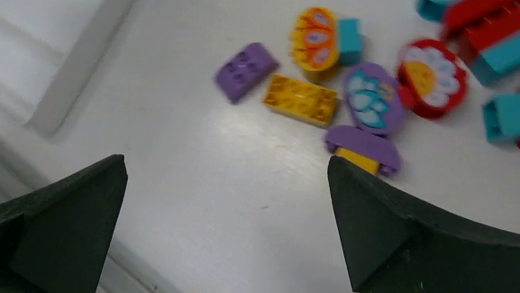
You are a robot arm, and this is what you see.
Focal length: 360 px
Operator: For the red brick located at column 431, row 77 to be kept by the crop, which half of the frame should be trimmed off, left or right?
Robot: left
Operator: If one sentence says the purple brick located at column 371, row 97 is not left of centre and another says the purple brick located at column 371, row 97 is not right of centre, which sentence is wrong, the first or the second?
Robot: the second
